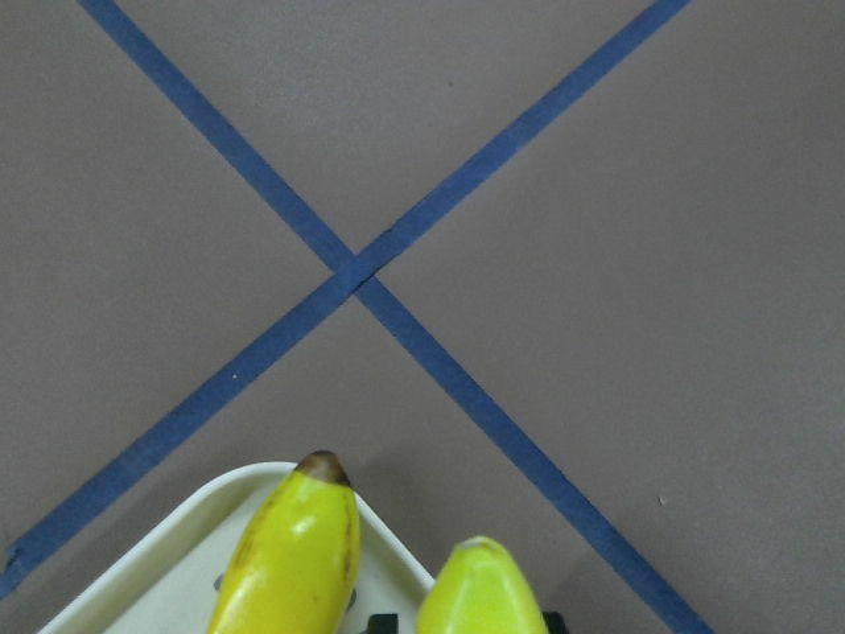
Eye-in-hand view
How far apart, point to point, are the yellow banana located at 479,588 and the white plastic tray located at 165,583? 10.2 cm
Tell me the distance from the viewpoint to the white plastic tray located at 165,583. 17.9 cm
